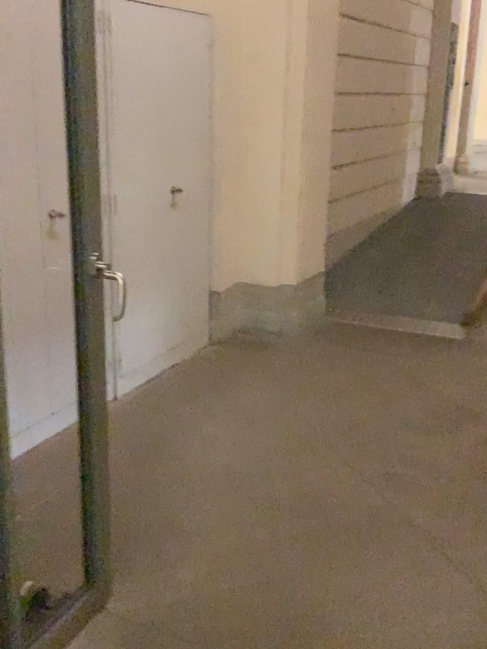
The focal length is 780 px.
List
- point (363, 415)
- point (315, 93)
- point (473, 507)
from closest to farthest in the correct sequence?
point (473, 507) → point (363, 415) → point (315, 93)

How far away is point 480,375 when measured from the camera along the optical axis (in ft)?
14.3

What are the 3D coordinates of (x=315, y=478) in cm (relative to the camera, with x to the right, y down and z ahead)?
(29, 62, 316)

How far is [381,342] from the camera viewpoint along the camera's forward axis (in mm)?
4887

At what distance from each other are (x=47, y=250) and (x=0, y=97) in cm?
40

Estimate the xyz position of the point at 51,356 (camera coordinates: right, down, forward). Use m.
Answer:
(-0.49, 0.08, 2.00)

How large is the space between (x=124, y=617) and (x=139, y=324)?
1941mm

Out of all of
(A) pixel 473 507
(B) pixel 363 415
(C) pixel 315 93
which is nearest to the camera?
(A) pixel 473 507

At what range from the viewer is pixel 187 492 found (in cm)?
301

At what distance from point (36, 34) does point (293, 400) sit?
249 centimetres

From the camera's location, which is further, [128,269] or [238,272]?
[238,272]

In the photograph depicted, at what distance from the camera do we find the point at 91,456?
7.30 ft

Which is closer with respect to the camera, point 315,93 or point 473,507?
point 473,507

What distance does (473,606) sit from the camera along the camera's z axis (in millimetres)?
2390

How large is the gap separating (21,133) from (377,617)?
5.50ft

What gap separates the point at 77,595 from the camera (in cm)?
226

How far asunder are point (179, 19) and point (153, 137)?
641mm

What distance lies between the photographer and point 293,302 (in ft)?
16.2

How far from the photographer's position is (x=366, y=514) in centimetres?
289

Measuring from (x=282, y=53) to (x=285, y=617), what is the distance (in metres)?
3.28

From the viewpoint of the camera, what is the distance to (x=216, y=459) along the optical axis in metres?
3.29

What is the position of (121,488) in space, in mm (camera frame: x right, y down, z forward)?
(-473, 636, 3019)
